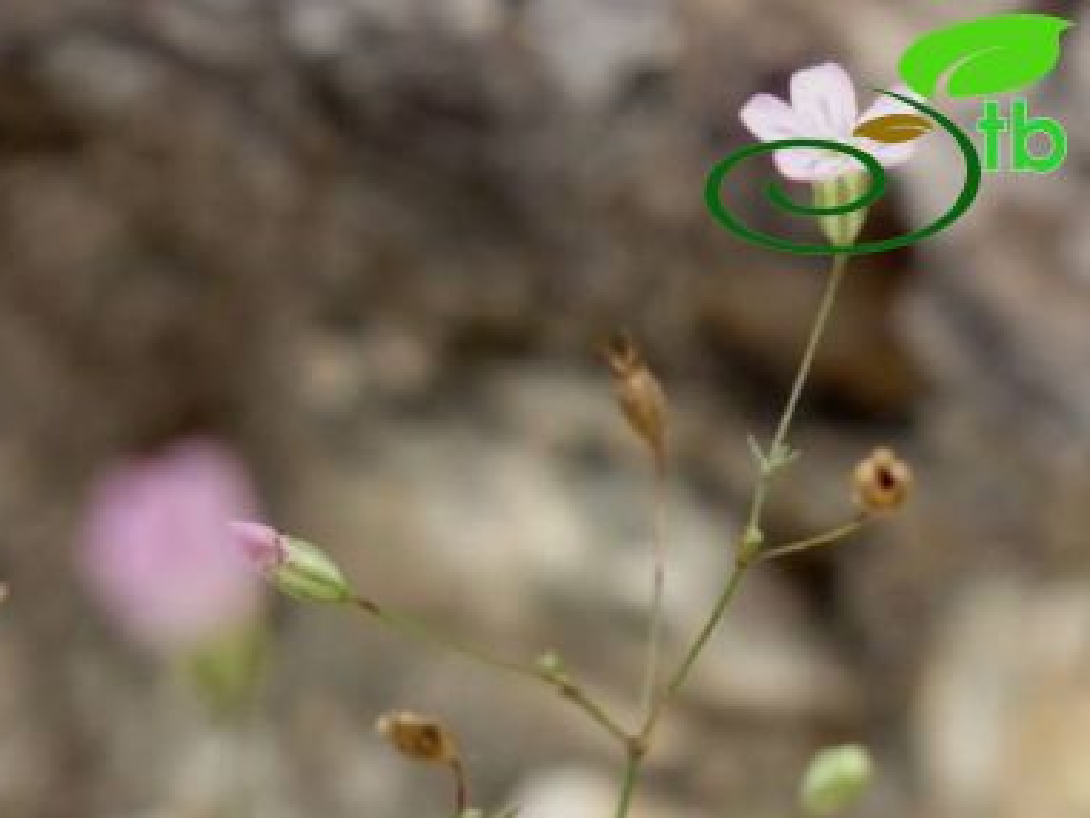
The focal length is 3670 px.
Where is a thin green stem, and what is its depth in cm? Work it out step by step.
Pixel: (759, 496)
Edge pixels: (650, 730), (845, 255)
Size in the image = √((845 − 650)² + (730 − 255)²) = 513 px
Real size ≈ 1.6 cm
Depth = focal length × real size / size in the image = 3670 × 1.6 / 513 = 11.4 cm
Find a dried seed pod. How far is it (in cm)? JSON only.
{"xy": [639, 396], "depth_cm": 12.1}
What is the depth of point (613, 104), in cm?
18.9
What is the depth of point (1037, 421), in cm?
18.5
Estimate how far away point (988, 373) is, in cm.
18.5
